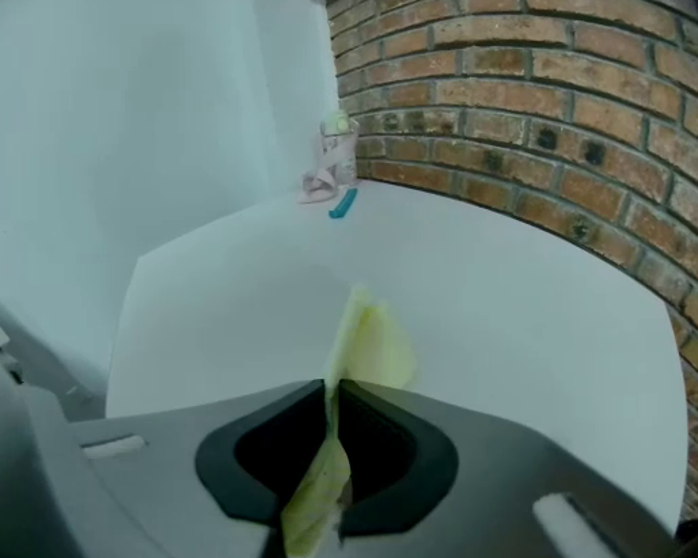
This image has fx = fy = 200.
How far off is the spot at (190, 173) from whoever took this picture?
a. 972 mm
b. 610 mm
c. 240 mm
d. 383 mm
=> d
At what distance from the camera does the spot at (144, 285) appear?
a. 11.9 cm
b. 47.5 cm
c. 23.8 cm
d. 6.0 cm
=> c
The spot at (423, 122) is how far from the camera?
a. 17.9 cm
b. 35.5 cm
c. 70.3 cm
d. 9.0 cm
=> b
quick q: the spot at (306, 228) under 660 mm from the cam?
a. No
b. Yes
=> b
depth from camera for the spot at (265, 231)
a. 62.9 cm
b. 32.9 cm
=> b
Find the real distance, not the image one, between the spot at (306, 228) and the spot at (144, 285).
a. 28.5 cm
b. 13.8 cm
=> a
